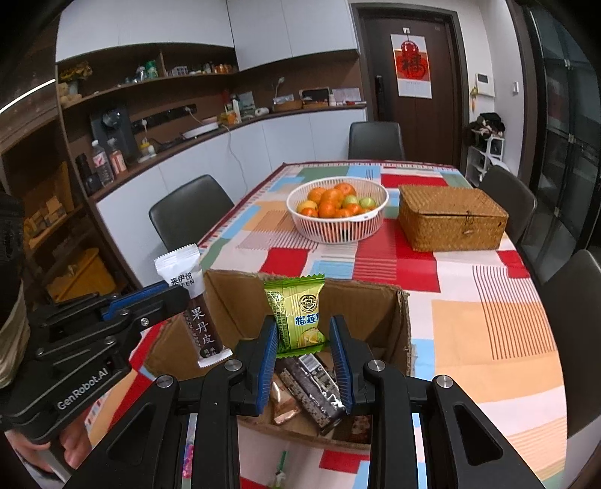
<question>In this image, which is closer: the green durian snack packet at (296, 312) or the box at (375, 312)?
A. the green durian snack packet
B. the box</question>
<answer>A</answer>
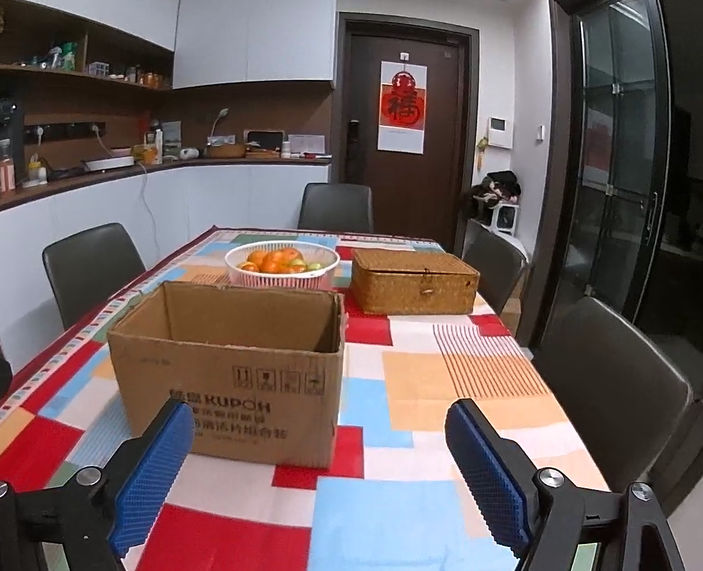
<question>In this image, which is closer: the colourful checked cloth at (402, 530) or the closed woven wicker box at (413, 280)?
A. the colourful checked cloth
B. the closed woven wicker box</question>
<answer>A</answer>
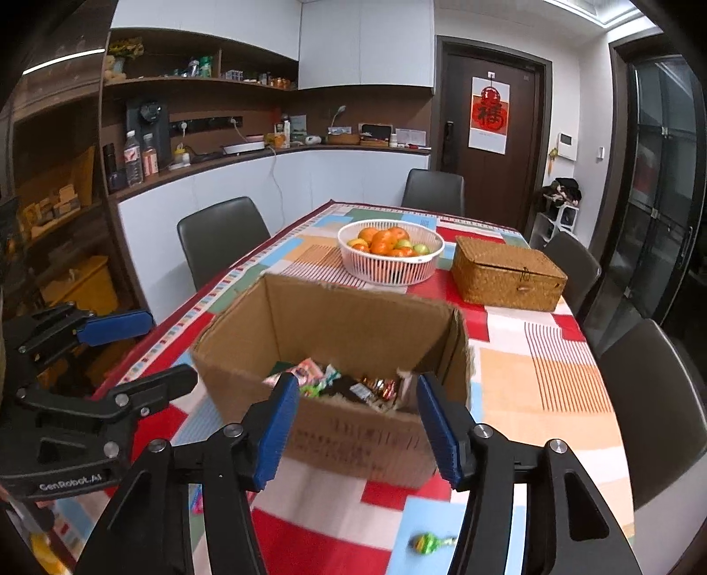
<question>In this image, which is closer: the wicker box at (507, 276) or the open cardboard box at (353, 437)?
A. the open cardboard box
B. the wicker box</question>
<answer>A</answer>
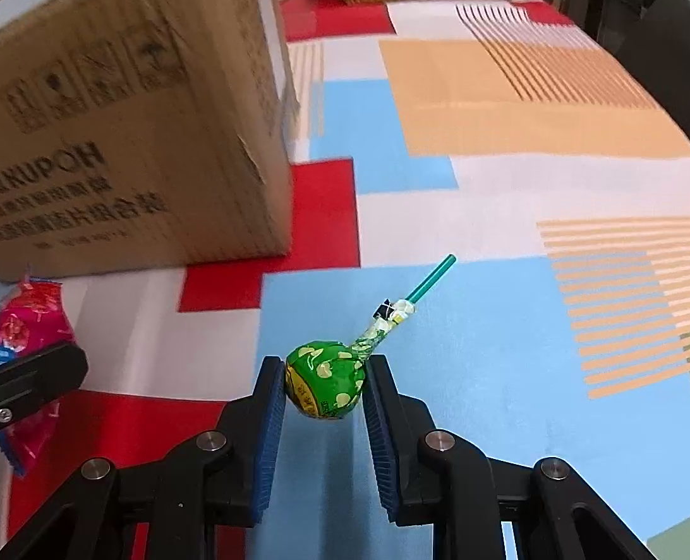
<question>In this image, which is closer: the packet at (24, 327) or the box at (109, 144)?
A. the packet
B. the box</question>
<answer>A</answer>
